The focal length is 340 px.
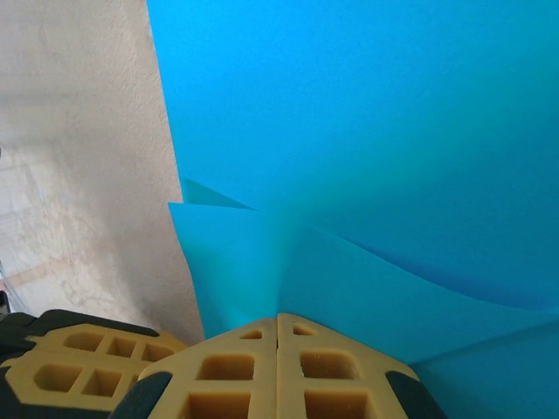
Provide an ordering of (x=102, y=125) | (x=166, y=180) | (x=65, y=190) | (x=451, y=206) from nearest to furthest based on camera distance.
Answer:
(x=451, y=206)
(x=166, y=180)
(x=102, y=125)
(x=65, y=190)

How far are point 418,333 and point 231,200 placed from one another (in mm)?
54

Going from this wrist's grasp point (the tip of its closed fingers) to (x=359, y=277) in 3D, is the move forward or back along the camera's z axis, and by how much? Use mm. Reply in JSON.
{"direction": "back", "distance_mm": 23}

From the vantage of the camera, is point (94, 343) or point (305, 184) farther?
point (94, 343)

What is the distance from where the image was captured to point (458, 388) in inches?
2.45

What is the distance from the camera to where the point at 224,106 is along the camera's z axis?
0.275ft

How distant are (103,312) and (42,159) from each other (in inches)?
3.96

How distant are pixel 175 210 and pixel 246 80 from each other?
0.181ft

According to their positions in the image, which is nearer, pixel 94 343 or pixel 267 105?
pixel 267 105

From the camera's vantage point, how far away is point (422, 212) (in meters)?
0.058

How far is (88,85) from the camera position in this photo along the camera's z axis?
13.4cm

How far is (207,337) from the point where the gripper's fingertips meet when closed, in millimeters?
43

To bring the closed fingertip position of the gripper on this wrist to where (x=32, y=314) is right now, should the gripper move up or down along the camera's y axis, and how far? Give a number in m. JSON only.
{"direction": "down", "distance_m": 0.109}

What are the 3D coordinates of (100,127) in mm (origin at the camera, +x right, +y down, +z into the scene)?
(-71, -32, 137)

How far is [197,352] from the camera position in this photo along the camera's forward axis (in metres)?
0.071

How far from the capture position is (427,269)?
2.38 inches

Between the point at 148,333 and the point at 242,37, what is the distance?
0.105 m

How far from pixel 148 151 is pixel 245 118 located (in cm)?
5.1

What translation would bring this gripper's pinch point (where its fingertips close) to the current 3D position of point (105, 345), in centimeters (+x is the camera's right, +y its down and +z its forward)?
(-5.6, 1.1, 1.6)

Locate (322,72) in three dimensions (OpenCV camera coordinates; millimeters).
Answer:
(8, -25, 64)

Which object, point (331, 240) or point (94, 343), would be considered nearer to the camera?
point (331, 240)

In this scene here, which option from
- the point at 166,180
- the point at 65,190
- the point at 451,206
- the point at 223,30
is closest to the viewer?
the point at 451,206

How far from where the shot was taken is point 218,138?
3.49 inches

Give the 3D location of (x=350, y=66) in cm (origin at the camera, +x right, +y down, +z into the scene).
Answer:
(1.3, -2.4, 6.0)

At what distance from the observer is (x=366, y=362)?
0.218ft

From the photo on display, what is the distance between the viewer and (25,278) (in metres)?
0.398

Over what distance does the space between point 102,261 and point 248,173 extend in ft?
0.449
